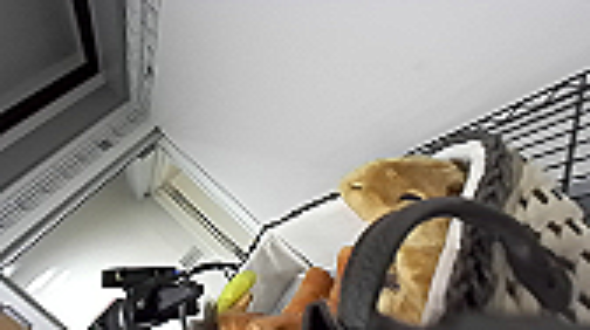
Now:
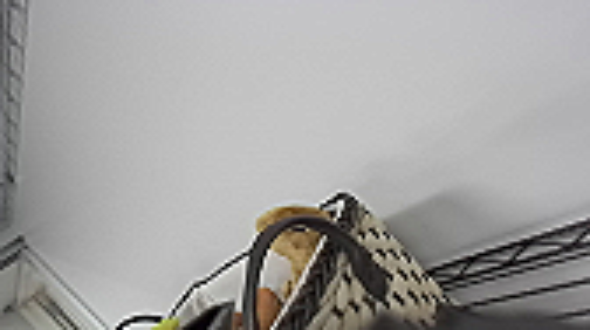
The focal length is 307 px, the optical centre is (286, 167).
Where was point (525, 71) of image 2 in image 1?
out of view
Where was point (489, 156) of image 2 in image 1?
out of view
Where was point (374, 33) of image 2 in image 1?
out of view
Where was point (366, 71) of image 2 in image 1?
out of view
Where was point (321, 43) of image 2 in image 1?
out of view
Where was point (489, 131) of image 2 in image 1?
out of view
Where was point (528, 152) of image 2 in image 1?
out of view
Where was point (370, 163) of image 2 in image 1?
out of view
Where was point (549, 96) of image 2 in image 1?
out of view
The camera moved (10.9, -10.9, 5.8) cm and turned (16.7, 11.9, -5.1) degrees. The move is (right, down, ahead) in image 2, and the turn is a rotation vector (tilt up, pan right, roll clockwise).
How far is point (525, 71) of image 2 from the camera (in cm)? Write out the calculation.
Match in image 1: out of view, so can't triangulate
Depth: about 26.8 cm
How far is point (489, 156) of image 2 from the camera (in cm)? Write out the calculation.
Match in image 1: out of view, so can't triangulate
Depth: about 31.6 cm
